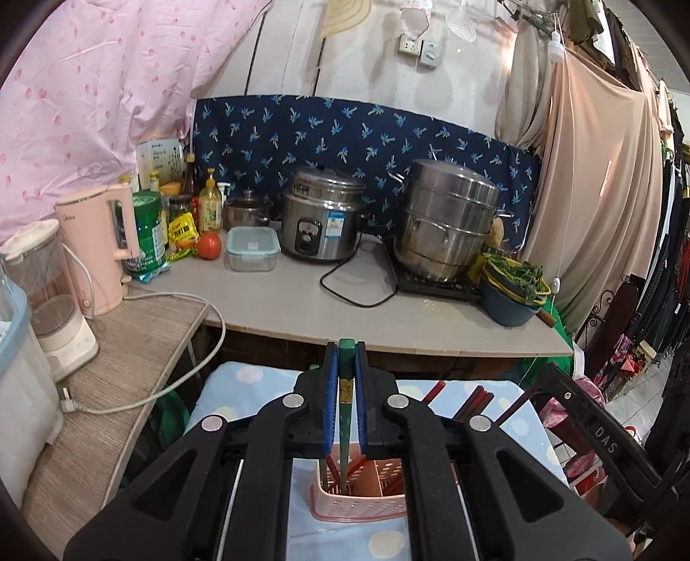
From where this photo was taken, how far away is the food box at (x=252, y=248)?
I'd say 0.656m.
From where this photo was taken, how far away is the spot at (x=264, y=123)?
I'd say 0.823m.
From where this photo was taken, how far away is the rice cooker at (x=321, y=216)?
I'd say 0.706m.
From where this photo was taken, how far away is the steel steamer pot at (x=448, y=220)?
I'd say 0.634m.
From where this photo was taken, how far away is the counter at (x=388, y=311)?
I'd say 0.644m.
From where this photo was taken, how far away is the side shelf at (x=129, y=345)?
I'd say 0.336m.
